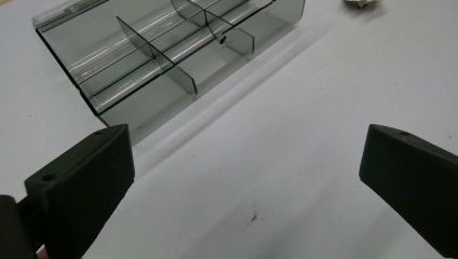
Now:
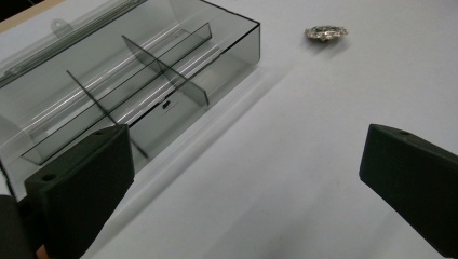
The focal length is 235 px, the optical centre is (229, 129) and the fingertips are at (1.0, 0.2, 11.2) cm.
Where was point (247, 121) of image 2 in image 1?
[288, 71]
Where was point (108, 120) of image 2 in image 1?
[154, 64]
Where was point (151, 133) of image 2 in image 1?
[205, 68]
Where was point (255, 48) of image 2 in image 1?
[299, 3]
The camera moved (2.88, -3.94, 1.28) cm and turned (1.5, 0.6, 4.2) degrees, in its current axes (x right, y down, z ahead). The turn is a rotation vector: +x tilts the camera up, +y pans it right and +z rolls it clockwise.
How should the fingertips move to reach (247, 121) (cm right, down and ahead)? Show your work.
Same point in image 1: (288, 71)
Lens distortion: small
Without the rotation = (288, 71) rotated by (-1.5, -0.6, -4.2) degrees = (281, 74)
Shift in y = 74 − 121 = -47 px
Pixels from centre = 74 − 129 = -55 px
Depth = (focal length × move down − pixels from centre × move ahead) ÷ shift = (235 × (-3.94) − (-55) × 1.28) ÷ (-47) = (-925.9 − (-70.4)) ÷ (-47) = -855.5 ÷ (-47) = 18.2 cm
Right of the camera = (x − centre x) × depth ÷ focal length = (247 − 229) × 18.2 ÷ 235 = 1.4 cm
Down from the camera = (y − centre y) × depth ÷ focal length = (121 − 129) × 18.2 ÷ 235 = -0.6 cm
Offset = (right, down, depth) − fingertips = (1.4, -0.6, 18.2) − (1.0, 0.2, 11.2) = (0.4, -0.8, 7.0) cm
Would closing now pinch that exact spot? no
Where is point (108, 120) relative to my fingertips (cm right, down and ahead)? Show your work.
Same point in image 1: (154, 64)
Lens distortion: small
Without the rotation = (154, 64) rotated by (-1.5, -0.6, -4.2) degrees = (147, 76)
Shift in y = 76 − 120 = -44 px
Pixels from centre = 76 − 129 = -53 px
Depth = (focal length × move down − pixels from centre × move ahead) ÷ shift = (235 × (-3.94) − (-53) × 1.28) ÷ (-44) = (-925.9 − (-67.84)) ÷ (-44) = -858.06 ÷ (-44) = 19.5 cm
Right of the camera = (x − centre x) × depth ÷ focal length = (108 − 229) × 19.5 ÷ 235 = -10.0 cm
Down from the camera = (y − centre y) × depth ÷ focal length = (120 − 129) × 19.5 ÷ 235 = -0.7 cm
Offset = (right, down, depth) − fingertips = (-10.0, -0.7, 19.5) − (1.0, 0.2, 11.2) = (-11.0, -0.9, 8.3) cm
Would closing now pinch that exact spot? no
